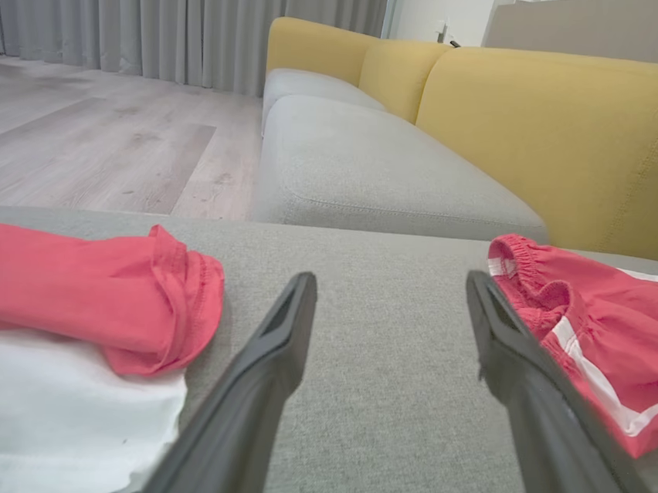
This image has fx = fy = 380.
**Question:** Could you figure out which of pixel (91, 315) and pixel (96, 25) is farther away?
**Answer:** Pixel (96, 25).

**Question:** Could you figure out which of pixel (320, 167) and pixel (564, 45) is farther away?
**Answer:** Pixel (564, 45).

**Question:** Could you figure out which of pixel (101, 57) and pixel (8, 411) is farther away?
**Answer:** Pixel (101, 57).

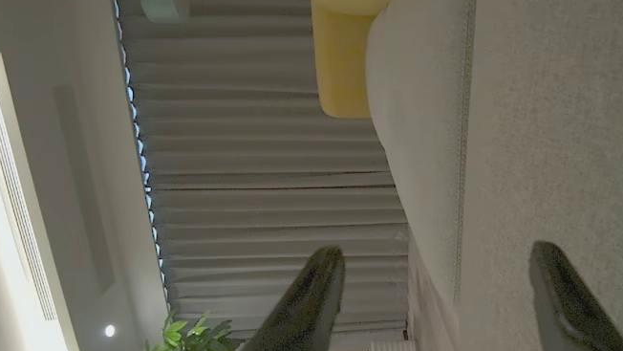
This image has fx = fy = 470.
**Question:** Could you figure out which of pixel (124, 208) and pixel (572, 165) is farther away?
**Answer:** Pixel (124, 208).

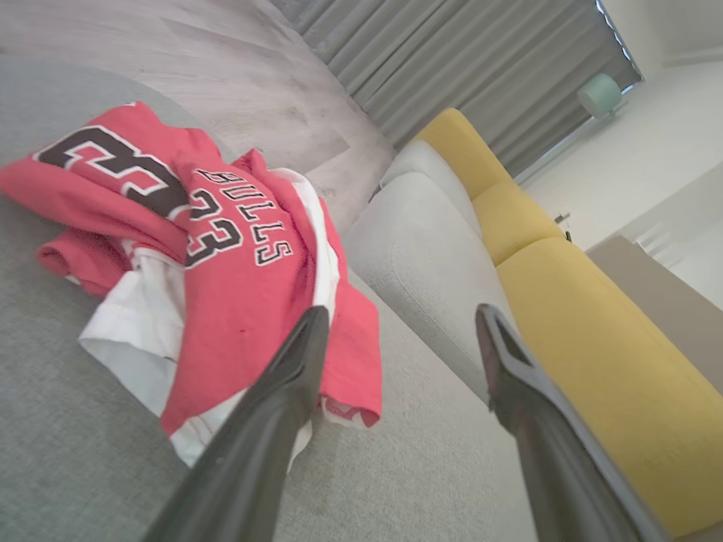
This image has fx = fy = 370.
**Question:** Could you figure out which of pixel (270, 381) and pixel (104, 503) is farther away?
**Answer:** Pixel (104, 503).

